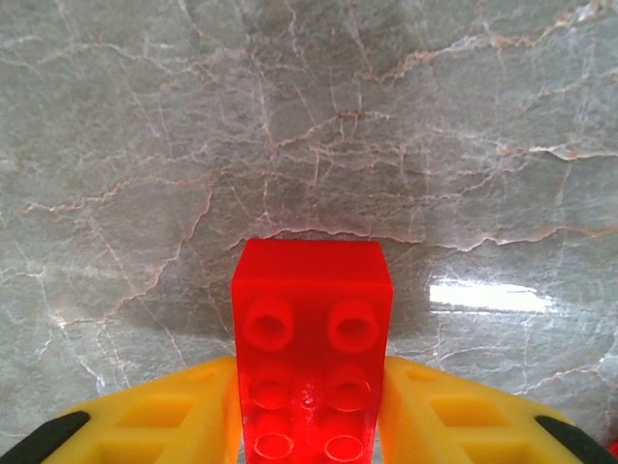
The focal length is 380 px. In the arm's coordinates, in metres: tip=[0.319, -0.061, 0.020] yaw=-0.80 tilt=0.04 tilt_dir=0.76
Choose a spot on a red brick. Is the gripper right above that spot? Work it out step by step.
Red brick: pixel (311, 320)
Where the gripper would land: (309, 373)
Offset right in the picture ≈ 0.001 m
Offset up in the picture ≈ 0.023 m
Picture right, in the arm's axes = (cos(yaw), sin(yaw)) = (cos(-0.80), sin(-0.80)) = (0.697, -0.717)
Picture up, in the arm's axes = (-sin(yaw), cos(yaw)) = (0.717, 0.697)
Move = offset right × picture right + offset up × picture up = 0.001 × (0.697, -0.717) + 0.023 × (0.717, 0.697) = (0.017, 0.015) m
Goal = tip + move = (0.319, -0.061) + (0.017, 0.015) = (0.336, -0.046) m
Distance to move = √(0.017² + 0.015²) = 0.023 m
Lined up (within 0.02 m)? 0.023 ≥ 0.02, so no
